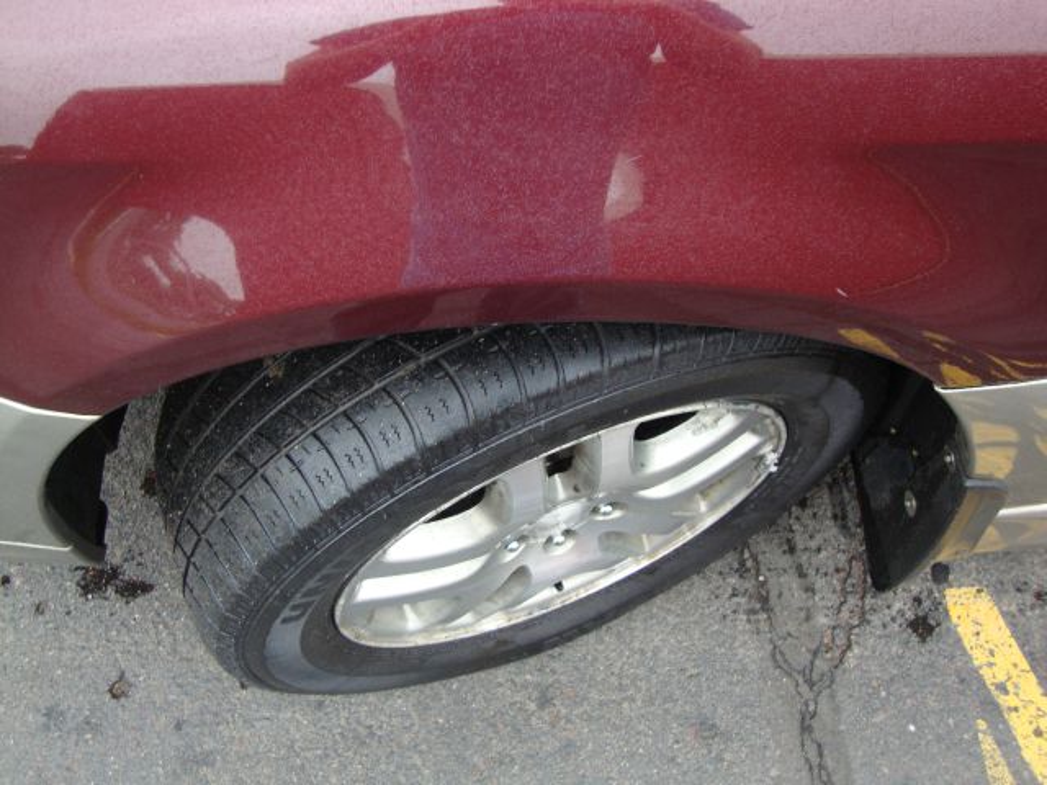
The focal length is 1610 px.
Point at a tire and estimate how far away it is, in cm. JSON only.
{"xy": [432, 447], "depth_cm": 126.0}
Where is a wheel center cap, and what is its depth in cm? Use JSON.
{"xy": [561, 517], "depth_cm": 149.2}
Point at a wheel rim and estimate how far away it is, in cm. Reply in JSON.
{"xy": [563, 525], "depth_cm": 150.8}
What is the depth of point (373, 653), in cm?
155.0
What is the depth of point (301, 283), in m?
1.137
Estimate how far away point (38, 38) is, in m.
1.070
